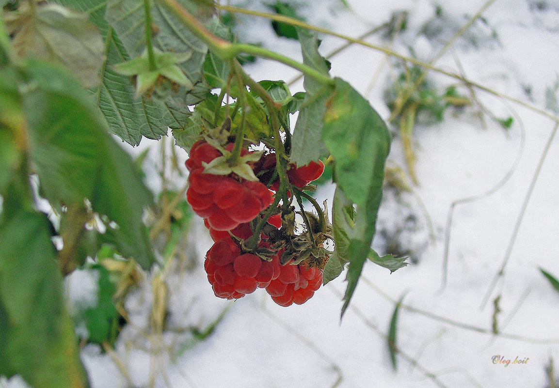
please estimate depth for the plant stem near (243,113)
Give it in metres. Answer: 0.148m
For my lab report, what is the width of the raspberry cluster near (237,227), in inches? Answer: 1.4in
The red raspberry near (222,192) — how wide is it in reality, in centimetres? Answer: 2.0cm
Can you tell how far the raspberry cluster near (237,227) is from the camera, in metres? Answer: 0.183m
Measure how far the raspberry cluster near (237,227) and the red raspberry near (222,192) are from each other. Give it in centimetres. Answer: 2.5cm
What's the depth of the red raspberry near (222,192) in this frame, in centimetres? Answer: 15.9cm
